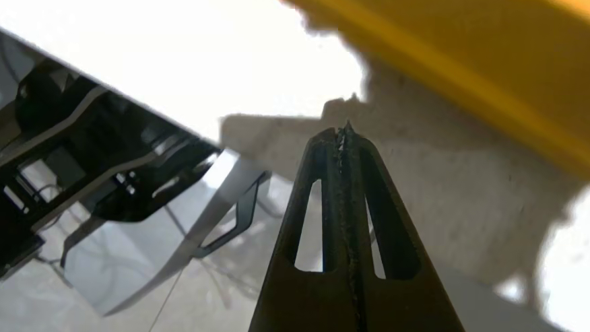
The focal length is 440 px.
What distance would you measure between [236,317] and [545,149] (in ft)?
3.96

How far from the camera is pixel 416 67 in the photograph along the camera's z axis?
0.496 feet

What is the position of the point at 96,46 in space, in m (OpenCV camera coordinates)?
(-0.080, -0.048, 0.174)

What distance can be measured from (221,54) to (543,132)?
0.402ft

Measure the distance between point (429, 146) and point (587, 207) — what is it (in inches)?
2.68

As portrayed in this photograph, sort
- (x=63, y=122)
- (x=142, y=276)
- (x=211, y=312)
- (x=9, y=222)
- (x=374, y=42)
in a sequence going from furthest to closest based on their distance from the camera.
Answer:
(x=211, y=312), (x=142, y=276), (x=63, y=122), (x=9, y=222), (x=374, y=42)

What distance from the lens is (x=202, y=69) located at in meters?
0.17

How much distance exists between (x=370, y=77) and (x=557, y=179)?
8.4 cm

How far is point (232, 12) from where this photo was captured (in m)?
0.16

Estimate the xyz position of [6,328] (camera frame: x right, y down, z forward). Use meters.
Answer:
(-0.911, 0.512, 1.353)

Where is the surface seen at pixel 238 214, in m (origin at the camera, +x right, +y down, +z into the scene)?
(-0.112, 0.097, 0.859)

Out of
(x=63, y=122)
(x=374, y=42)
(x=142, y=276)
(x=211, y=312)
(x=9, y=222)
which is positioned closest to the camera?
(x=374, y=42)

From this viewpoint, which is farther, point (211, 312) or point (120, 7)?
point (211, 312)

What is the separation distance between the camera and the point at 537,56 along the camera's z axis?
5.92 inches

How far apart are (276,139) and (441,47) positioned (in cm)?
7.2

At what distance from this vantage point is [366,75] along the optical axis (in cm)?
16.4

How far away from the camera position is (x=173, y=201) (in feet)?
2.66

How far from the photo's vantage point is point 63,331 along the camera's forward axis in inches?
52.07

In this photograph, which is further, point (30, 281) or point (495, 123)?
point (30, 281)

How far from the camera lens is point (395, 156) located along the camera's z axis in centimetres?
17.4

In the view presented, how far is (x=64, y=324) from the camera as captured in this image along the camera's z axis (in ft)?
4.32

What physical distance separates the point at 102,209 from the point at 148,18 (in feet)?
2.54

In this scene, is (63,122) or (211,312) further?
(211,312)
